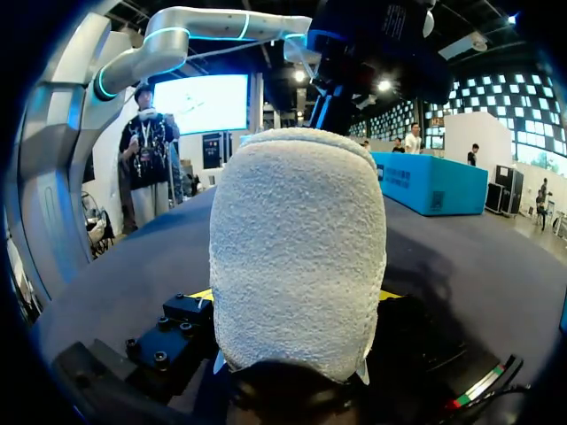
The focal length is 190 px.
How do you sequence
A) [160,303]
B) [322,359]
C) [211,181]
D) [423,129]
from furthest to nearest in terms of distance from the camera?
[423,129] → [211,181] → [160,303] → [322,359]

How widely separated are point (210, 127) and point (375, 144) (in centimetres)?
550.6

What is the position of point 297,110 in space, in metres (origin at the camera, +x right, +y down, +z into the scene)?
(0.040, -3.605, 5.514)

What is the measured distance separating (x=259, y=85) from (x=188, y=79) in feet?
12.72

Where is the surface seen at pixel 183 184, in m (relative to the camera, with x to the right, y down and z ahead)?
(-1.528, -0.452, 2.185)

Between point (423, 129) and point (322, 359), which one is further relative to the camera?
point (423, 129)

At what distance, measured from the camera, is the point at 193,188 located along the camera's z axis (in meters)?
3.36

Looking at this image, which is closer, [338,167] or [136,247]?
[338,167]

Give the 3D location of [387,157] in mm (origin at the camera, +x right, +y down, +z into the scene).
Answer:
(289, -191, 517)

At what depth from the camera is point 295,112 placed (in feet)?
17.95

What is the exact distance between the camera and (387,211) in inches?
15.80

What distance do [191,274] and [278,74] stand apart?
259.39 inches

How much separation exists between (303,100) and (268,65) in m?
1.74

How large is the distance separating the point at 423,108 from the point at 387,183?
6.56m

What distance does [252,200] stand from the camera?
53mm

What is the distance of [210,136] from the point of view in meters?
3.77

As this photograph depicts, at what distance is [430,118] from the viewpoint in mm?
4217

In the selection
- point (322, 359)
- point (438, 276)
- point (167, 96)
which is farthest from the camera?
point (167, 96)

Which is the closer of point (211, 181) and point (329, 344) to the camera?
point (329, 344)

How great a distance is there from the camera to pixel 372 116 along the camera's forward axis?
5.87 meters

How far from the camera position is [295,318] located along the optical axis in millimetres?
47

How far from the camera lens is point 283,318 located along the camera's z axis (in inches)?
1.86

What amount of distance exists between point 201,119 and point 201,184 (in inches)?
103.64
